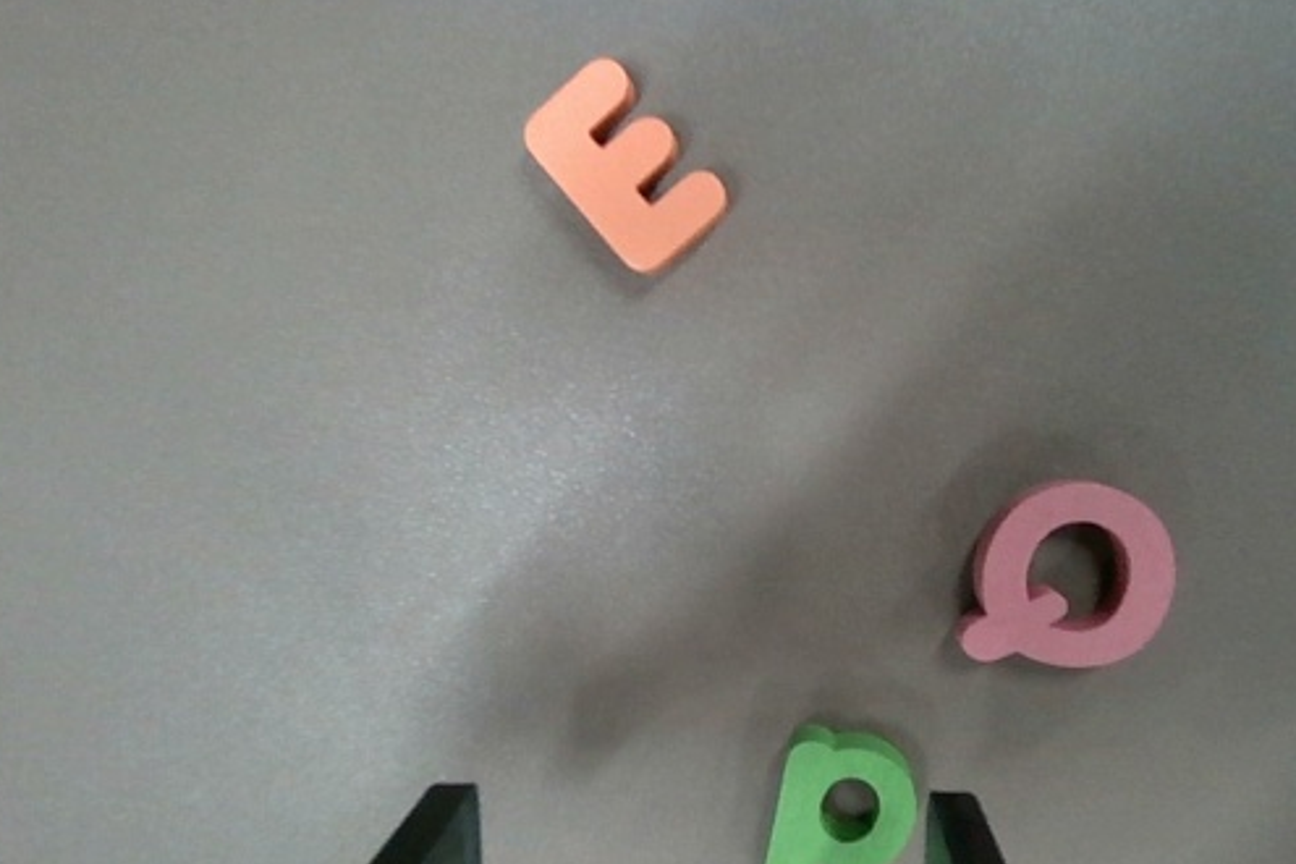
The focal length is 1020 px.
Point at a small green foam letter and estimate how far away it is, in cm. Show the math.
Position in the image: (823, 833)
Opposite edges: (775, 812), (906, 838)
Size in pixels = √((906 - 775)² + (838 - 812)²) = 134 px
True size ≈ 2.4 cm
Distance = focal length × true size / size in pixels = 1020 × 2.4 / 134 = 18.3 cm
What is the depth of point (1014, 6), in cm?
16.6
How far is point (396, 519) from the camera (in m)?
0.179
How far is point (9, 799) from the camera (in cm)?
18.6
